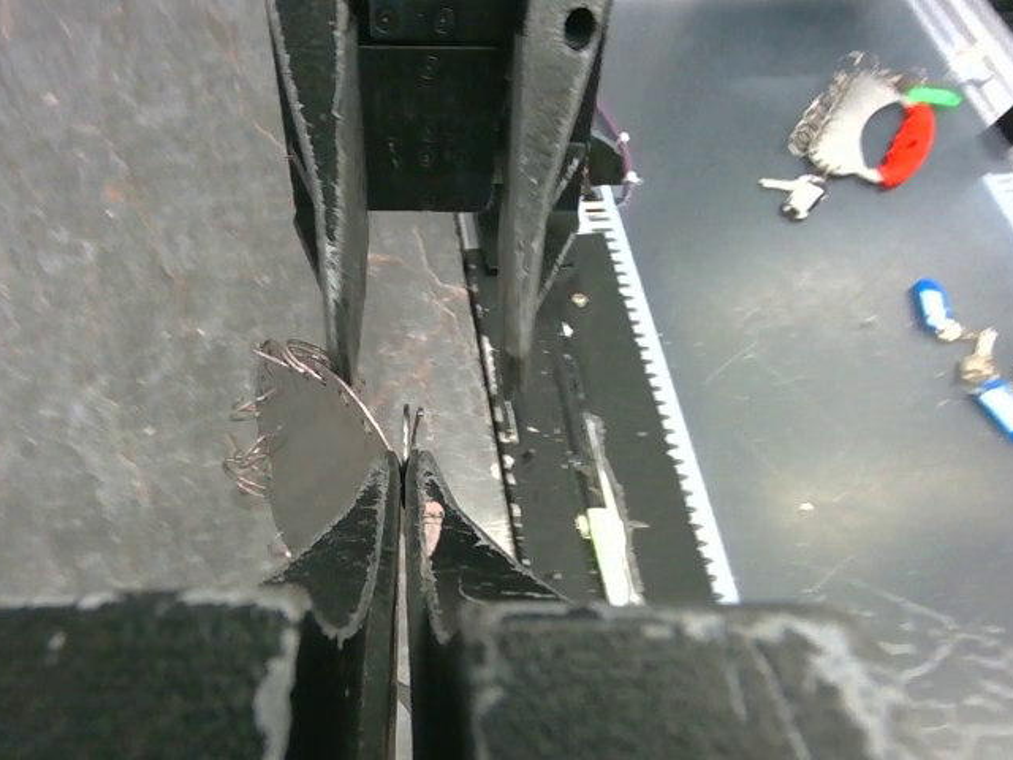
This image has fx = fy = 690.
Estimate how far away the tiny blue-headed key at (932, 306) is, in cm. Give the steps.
True size ≈ 5.0 cm
Edge pixels: (921, 281), (948, 340)
Size in pixels = √((948 − 921)² + (340 − 281)²) = 65 px
Distance from the camera = focal length × true size ÷ size in pixels = 690 × 5.0 ÷ 65 = 53.1 cm
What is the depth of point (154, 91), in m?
0.589
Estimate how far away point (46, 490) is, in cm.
42.4
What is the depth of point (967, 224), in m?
0.563
